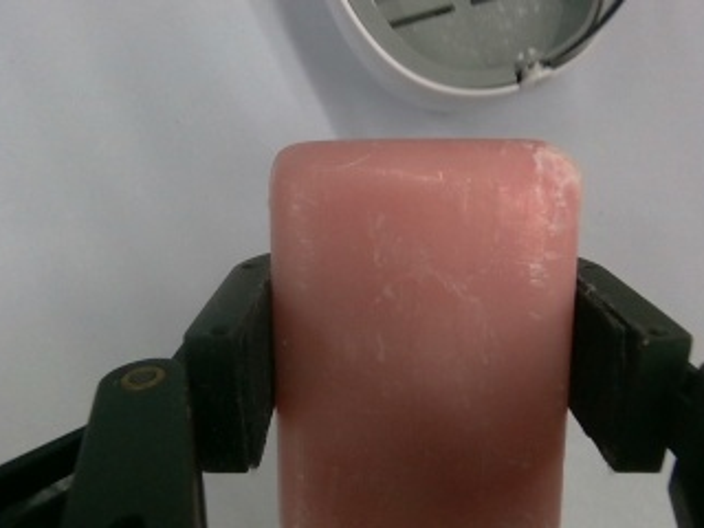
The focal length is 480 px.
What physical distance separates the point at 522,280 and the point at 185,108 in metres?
0.148

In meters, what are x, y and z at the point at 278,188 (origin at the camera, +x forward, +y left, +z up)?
(0.078, 0.012, 0.012)

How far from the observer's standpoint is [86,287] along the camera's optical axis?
0.180m

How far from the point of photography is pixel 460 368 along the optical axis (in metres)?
0.075

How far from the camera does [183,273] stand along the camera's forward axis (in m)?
0.179

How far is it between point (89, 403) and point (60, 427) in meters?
0.014

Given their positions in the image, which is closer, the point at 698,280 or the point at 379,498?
the point at 379,498

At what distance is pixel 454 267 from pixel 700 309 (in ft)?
0.497

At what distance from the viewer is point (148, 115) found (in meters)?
0.178

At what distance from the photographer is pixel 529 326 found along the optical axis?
74 mm

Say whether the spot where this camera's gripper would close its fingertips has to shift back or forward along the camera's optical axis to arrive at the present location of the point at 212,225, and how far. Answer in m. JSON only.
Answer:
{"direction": "forward", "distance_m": 0.066}

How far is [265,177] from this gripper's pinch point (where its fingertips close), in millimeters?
88

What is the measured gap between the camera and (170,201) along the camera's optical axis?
0.179 m

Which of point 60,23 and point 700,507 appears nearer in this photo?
point 700,507

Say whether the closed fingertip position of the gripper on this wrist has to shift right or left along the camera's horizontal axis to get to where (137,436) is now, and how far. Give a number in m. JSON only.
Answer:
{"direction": "left", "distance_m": 0.039}

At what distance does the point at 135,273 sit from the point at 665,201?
0.649 feet

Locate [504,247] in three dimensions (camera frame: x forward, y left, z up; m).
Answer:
(0.072, -0.024, 0.003)

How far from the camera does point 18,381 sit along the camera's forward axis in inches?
7.17

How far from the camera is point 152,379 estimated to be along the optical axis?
0.220 ft

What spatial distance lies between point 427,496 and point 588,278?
47 millimetres

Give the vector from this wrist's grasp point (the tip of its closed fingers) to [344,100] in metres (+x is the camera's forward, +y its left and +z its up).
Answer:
(0.063, 0.017, 0.066)

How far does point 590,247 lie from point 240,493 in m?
0.159

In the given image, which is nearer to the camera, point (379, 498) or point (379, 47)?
point (379, 498)

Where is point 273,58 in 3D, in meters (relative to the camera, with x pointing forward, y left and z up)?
(0.176, 0.028, 0.075)

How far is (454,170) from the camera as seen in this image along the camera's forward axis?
2.84 inches
